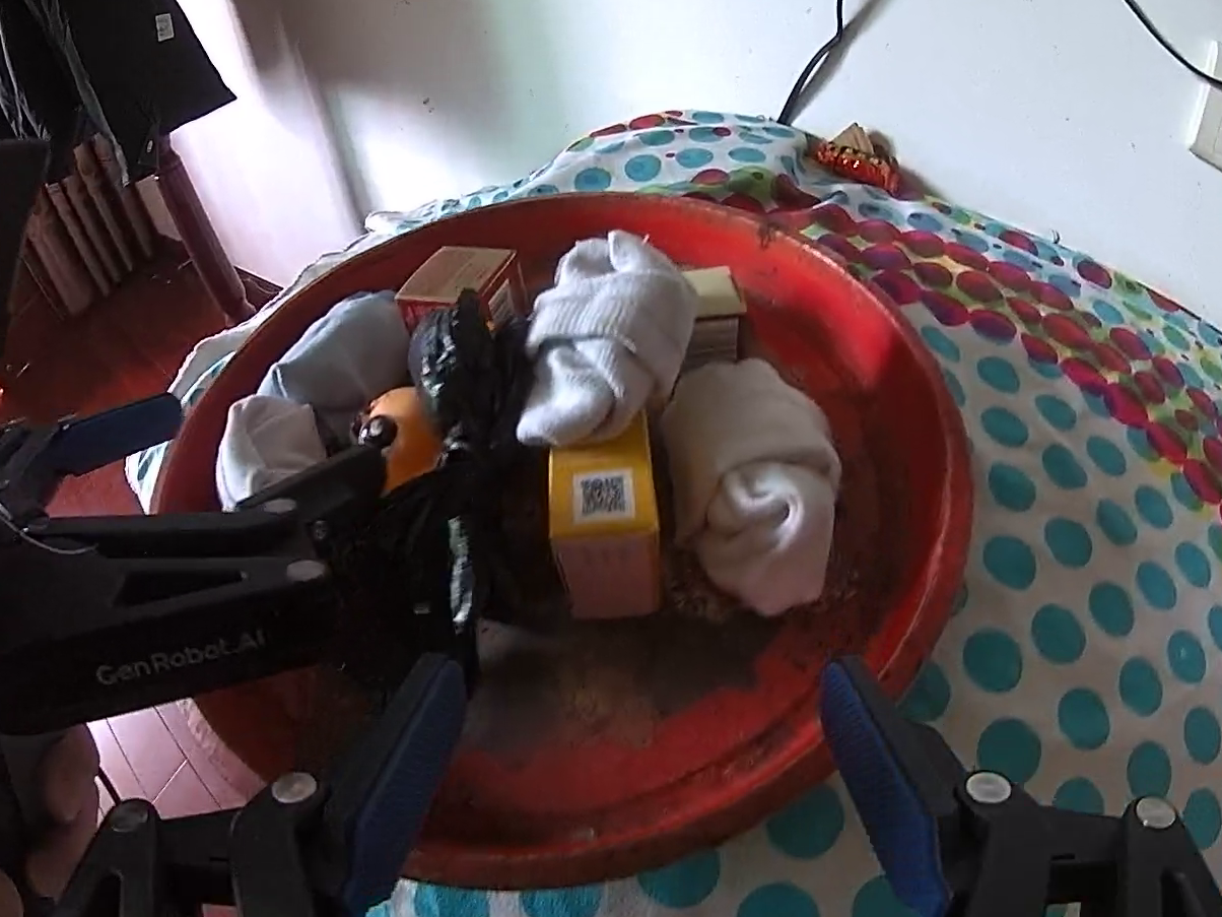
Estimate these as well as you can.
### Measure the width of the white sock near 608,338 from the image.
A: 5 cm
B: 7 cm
A

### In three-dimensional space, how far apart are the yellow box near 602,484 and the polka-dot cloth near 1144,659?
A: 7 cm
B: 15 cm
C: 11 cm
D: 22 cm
D

